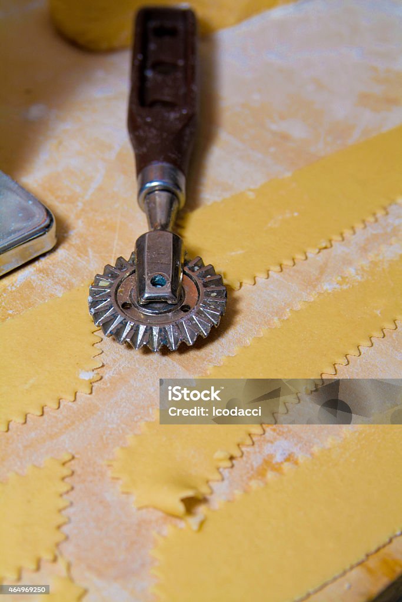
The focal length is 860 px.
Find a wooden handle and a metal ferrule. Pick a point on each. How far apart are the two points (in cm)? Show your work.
Wooden handle: pixel (164, 87), depth ~ 32.0 cm
Metal ferrule: pixel (160, 181), depth ~ 28.5 cm
Difference in the image plane ~ 4.0 cm
Depth difference = 32.0 - 28.5 = 3.5 cm
Straight-line distance = sqrt(difference in the image plane**2 + depth difference**2) = sqrt(4.0**2 + 3.5**2) = 5.3 cm
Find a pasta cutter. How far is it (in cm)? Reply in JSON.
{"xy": [160, 161], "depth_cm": 29.1}
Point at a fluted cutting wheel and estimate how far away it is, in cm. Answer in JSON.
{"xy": [156, 314], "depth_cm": 25.2}
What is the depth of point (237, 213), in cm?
29.7
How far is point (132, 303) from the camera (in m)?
0.254
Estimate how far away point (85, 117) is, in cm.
33.9
